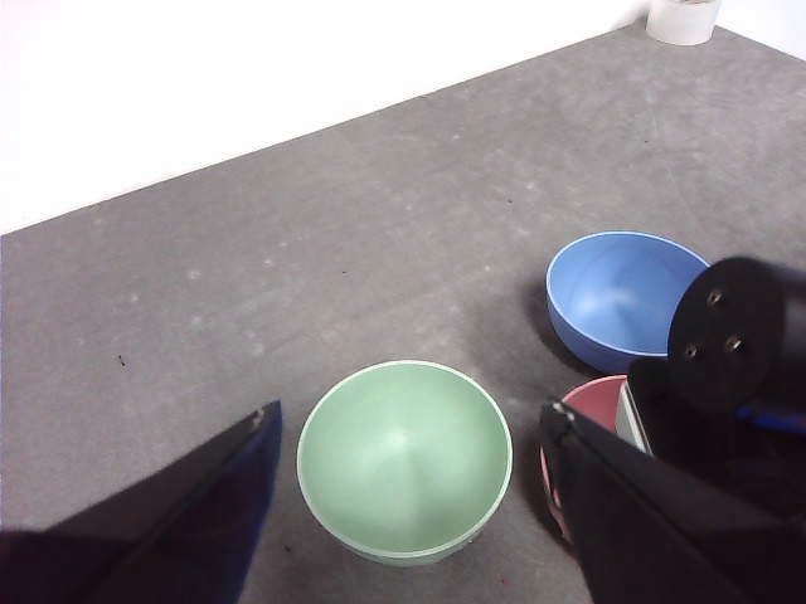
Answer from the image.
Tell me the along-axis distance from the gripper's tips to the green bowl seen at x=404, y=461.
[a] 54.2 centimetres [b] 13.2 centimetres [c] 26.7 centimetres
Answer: c
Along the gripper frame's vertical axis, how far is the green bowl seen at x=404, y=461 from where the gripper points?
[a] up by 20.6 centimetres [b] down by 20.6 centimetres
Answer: b
